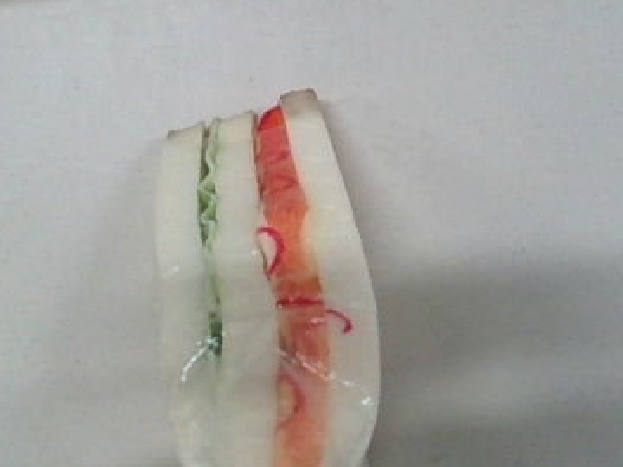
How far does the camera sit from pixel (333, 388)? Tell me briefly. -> About 13.9 cm from the camera.
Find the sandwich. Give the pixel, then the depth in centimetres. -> (265, 320), 15.0 cm
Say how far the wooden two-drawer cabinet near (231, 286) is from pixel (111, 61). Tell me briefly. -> I can't see the wooden two-drawer cabinet here.
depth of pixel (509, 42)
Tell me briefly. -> 21.5 cm.
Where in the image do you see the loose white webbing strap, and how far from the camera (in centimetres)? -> This photo doesn't show any loose white webbing strap.
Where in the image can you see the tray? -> The camera can't see the tray from here.
